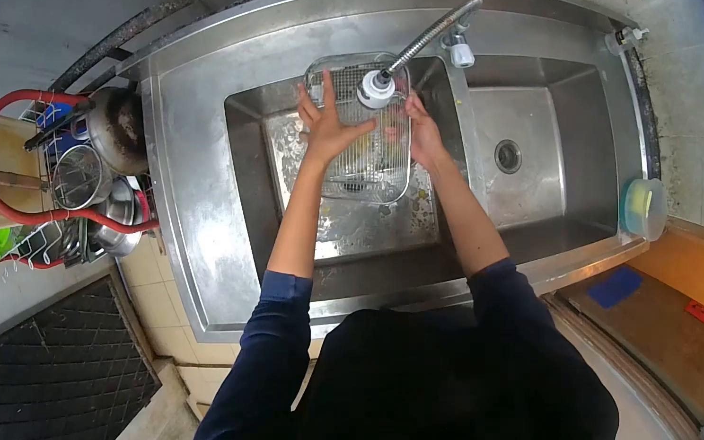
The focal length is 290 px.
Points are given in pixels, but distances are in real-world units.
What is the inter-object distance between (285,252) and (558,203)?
0.99 meters

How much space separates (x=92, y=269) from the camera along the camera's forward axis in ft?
3.72

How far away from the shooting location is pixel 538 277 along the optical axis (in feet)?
2.01

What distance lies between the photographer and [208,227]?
0.61m

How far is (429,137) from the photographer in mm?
470

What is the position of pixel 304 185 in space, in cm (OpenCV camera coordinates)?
(-6.8, -5.0, 41.6)

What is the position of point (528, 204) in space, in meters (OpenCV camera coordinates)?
(0.619, -0.055, 0.879)

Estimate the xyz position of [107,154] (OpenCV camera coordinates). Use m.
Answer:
(-0.566, -0.161, 0.488)

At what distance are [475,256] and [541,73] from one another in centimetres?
88.3

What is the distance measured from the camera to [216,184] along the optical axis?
59.4cm

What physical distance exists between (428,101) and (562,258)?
0.61 meters

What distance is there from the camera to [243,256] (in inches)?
24.42

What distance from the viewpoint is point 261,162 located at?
0.84 meters

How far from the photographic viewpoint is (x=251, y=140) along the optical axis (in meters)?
0.83

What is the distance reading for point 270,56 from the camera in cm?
55.2

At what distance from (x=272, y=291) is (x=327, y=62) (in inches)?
15.97

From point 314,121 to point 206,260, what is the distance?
0.42m

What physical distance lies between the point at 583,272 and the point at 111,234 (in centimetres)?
132.6
